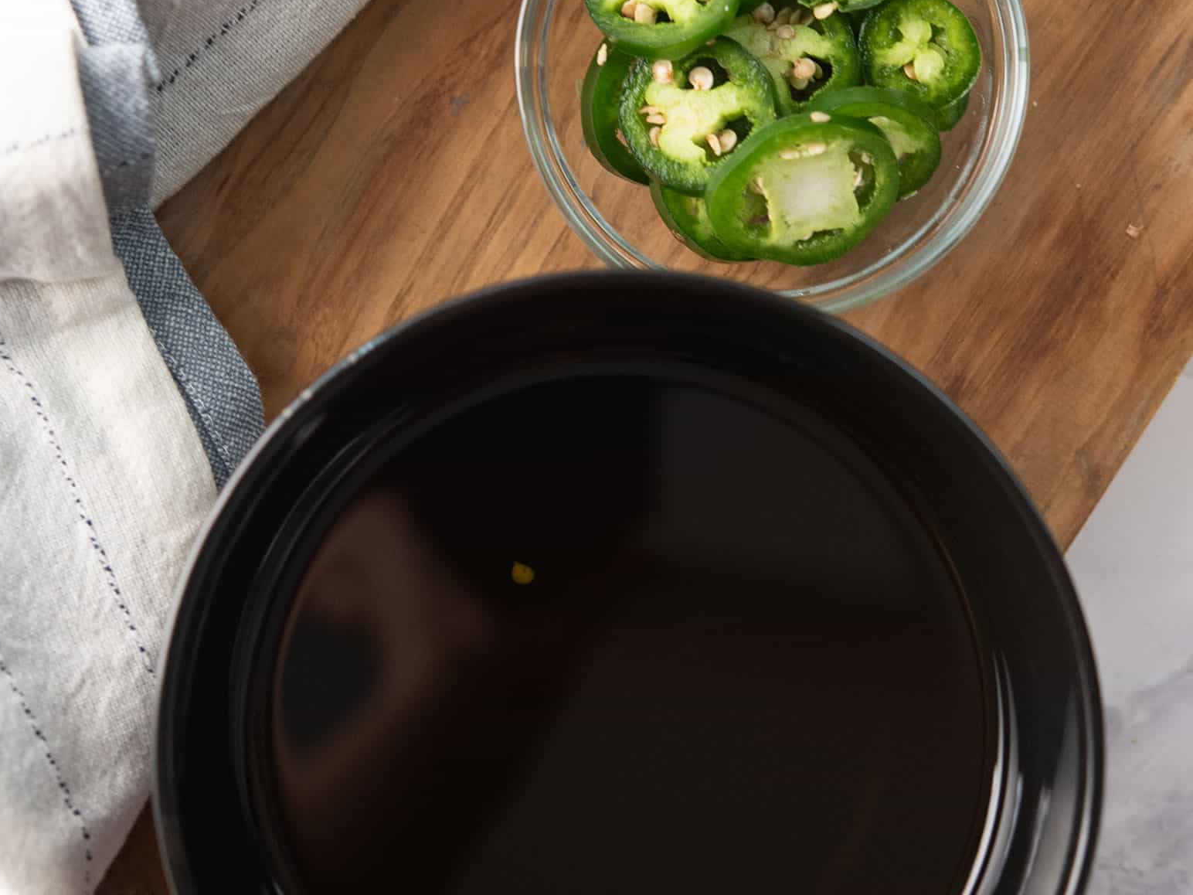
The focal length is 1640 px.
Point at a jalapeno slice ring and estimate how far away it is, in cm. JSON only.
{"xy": [803, 188], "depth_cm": 26.1}
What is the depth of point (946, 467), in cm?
25.0
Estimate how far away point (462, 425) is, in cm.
25.5
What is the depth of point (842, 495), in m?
0.257
